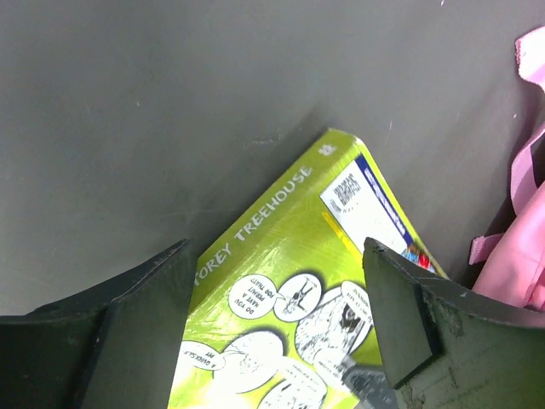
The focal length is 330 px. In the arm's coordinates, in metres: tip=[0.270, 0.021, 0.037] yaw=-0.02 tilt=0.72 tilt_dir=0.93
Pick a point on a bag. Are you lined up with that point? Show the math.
Bag: pixel (512, 279)
Where the gripper would land if it went straight down: (279, 247)
Error right in the image ≈ 0.170 m
Error up in the image ≈ -0.055 m
Image right, in the arm's axes = (cos(yaw), sin(yaw)) = (cos(-0.02), sin(-0.02)) = (1.000, -0.020)
Image up, in the arm's axes = (-sin(yaw), cos(yaw)) = (0.020, 1.000)
Move = error right · image right + error up · image up = 0.170 · (1.000, -0.020) + (-0.055) · (0.020, 1.000) = (0.169, -0.058) m
New position = tip + move = (0.270, 0.021) + (0.169, -0.058) = (0.439, -0.037) m
Length of the move = √(0.169² + (-0.058)²) = 0.179 m
Lined up (within 0.02 m)? 0.179 ≥ 0.02, so no
